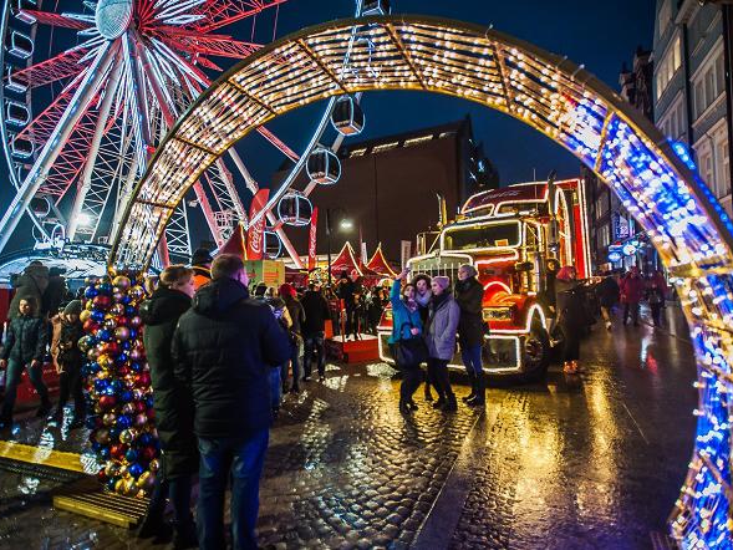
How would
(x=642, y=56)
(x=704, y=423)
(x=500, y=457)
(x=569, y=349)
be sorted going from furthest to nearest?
1. (x=642, y=56)
2. (x=569, y=349)
3. (x=500, y=457)
4. (x=704, y=423)

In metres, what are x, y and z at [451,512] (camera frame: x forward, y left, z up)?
(3.62, -0.60, -1.68)

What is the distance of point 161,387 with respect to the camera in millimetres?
3231

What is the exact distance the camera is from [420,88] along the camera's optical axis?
496 cm

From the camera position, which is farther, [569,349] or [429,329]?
[569,349]

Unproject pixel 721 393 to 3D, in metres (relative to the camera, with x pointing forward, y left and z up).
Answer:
(2.93, -2.04, -0.69)

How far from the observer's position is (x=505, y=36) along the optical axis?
345 centimetres

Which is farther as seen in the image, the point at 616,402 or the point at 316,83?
the point at 616,402

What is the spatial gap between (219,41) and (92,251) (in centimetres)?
1208

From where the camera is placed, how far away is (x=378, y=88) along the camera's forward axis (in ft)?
16.5

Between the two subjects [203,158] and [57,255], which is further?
[57,255]

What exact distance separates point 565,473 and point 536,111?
3.01m

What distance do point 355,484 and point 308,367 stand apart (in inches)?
188

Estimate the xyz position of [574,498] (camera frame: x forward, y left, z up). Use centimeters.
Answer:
(381, -155, -167)

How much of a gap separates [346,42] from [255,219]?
1327cm

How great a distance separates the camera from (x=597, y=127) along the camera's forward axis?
344 cm

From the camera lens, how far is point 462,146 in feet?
143

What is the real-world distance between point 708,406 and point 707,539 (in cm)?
73

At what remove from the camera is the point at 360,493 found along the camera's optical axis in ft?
13.3

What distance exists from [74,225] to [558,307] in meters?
19.4

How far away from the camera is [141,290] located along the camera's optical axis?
4515mm

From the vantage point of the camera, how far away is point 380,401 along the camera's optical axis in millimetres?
7088

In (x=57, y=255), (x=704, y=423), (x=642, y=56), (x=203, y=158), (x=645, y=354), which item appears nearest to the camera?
(x=704, y=423)
